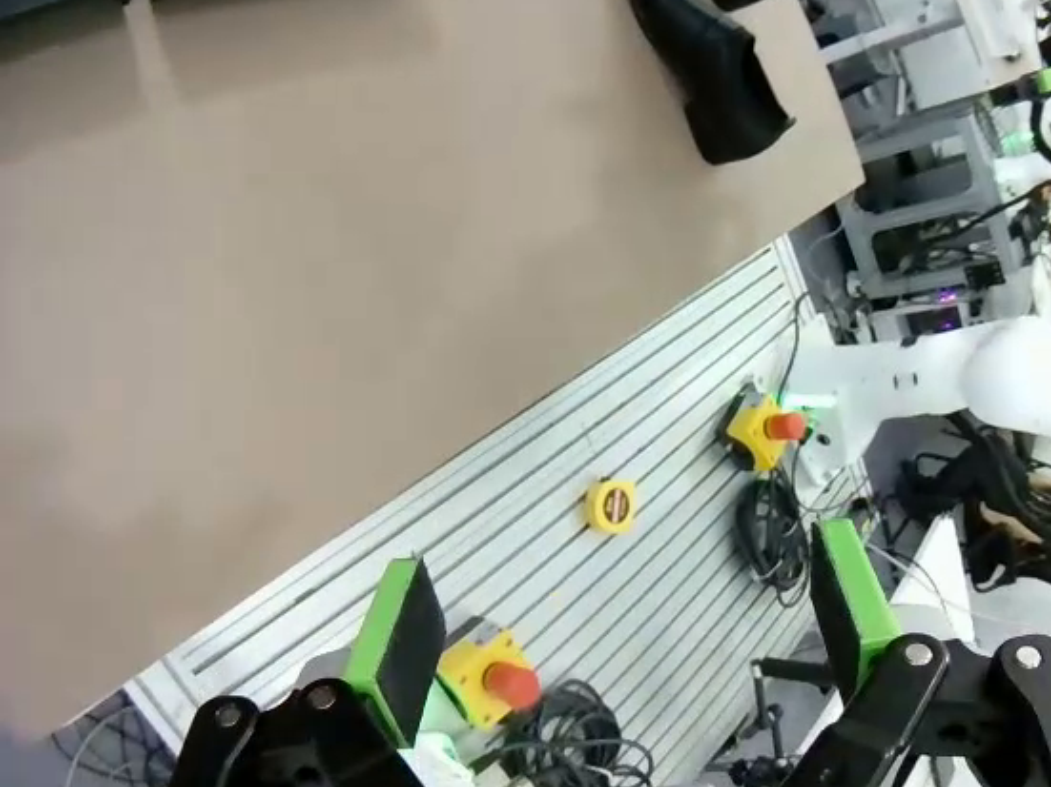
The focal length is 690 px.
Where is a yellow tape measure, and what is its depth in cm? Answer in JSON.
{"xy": [611, 505], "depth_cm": 75.6}
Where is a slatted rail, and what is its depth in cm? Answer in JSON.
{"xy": [571, 540], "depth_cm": 73.3}
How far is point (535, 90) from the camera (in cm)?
57.8
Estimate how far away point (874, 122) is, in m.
3.054
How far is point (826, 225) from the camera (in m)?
2.845
